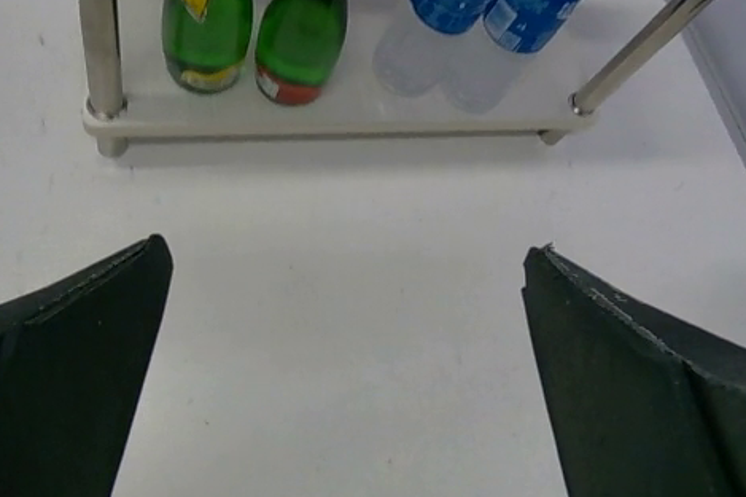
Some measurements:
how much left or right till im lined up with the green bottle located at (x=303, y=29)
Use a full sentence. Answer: I need to move sideways to line up with the green bottle located at (x=303, y=29), and the move is 1.9 in left.
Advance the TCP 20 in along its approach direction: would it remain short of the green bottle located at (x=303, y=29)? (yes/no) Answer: no
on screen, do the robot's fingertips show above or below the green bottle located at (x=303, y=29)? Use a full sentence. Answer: The robot's fingertips appear below the green bottle located at (x=303, y=29) in the camera image.
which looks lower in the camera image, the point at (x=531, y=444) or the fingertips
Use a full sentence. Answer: In the camera image, the point at (x=531, y=444) appears lower than the fingertips.
